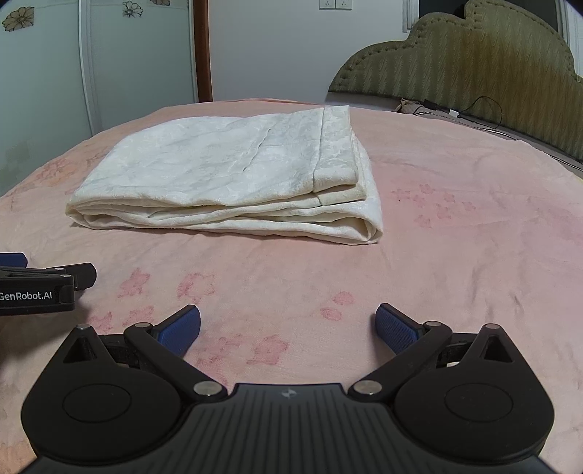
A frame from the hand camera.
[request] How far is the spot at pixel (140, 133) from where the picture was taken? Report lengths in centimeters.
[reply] 27.8
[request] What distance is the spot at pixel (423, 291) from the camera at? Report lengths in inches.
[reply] 6.0
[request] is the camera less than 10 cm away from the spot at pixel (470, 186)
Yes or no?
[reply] No
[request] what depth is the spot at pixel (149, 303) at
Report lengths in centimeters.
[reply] 14.7
